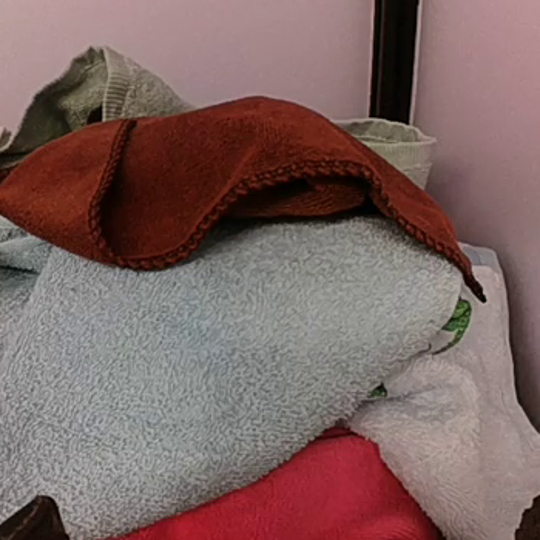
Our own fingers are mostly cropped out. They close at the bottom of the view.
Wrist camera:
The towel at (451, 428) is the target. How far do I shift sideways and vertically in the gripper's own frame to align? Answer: 5.7cm right / 4.2cm down
